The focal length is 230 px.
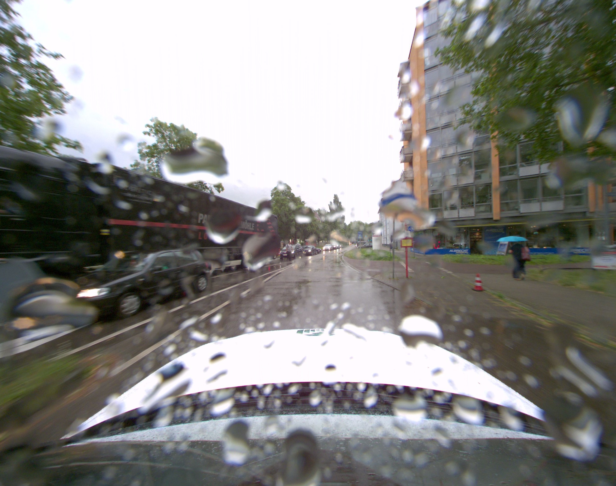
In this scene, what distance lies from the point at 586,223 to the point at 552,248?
2568 mm

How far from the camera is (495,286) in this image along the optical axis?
7.35 metres

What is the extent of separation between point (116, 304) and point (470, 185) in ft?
76.4

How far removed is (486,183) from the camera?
1866 centimetres

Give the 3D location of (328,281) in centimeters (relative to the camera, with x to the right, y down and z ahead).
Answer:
(66, 159, 943)

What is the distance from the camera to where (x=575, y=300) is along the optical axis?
5573mm

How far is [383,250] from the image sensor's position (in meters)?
9.70

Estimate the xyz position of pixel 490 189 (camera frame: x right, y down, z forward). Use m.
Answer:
(14.95, -4.36, 19.33)

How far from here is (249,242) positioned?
15140mm

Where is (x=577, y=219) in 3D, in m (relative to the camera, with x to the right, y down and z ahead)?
(18.17, -1.50, 15.78)

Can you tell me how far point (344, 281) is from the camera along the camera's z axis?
30.2 feet

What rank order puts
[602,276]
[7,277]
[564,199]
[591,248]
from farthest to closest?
[564,199] → [591,248] → [602,276] → [7,277]

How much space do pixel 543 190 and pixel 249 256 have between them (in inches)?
849

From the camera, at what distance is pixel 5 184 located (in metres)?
5.05

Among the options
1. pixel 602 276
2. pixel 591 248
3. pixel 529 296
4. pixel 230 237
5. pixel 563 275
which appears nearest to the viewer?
pixel 529 296

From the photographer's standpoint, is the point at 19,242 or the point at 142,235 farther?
the point at 142,235

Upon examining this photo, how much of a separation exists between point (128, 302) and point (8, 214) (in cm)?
335

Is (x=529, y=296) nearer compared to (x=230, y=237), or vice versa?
(x=529, y=296)

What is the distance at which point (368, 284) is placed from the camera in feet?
31.0

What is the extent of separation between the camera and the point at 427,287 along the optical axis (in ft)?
25.6

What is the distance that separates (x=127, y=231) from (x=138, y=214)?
68 cm

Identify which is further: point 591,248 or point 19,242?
point 591,248

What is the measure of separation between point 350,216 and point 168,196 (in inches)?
286
